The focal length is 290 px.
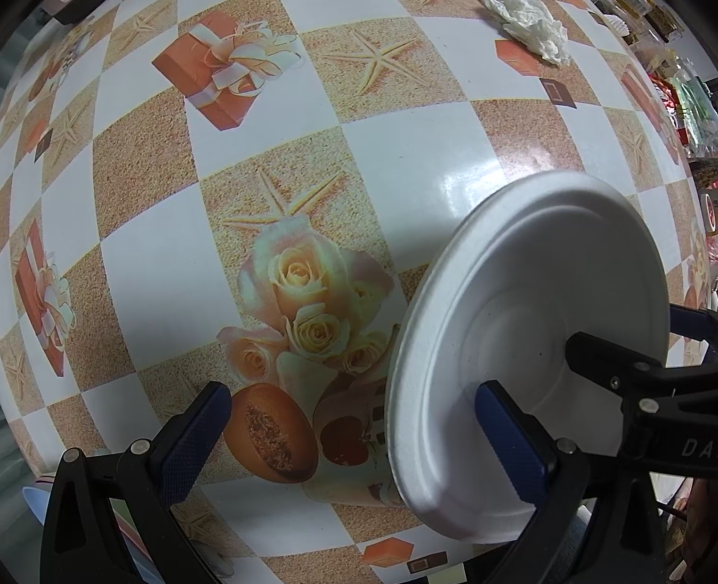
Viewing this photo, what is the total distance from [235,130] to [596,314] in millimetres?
173

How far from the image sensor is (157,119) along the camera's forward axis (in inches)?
3.78

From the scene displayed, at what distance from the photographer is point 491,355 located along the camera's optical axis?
4.20 inches

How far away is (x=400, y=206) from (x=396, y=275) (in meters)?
0.03

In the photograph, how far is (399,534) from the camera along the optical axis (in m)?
0.12

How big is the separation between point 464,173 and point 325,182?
0.189 ft

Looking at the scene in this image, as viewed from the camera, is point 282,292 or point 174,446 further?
point 282,292

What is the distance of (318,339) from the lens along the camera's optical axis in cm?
10.8

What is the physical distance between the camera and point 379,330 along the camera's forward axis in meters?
0.11

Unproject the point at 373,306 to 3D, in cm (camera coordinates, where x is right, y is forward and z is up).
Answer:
(0.5, 10.9, -0.5)

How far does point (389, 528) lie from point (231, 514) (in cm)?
8.3

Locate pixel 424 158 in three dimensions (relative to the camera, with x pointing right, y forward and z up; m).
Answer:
(0.027, 0.107, 0.054)

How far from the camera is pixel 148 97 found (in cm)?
9.4

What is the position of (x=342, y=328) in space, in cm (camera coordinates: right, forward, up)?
(-0.6, 10.8, -1.4)

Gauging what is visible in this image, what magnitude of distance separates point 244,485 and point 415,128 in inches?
6.99

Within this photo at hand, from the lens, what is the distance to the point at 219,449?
0.11 meters

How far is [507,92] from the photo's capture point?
0.11 meters

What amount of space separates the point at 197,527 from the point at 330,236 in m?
0.18

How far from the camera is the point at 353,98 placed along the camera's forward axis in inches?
4.08
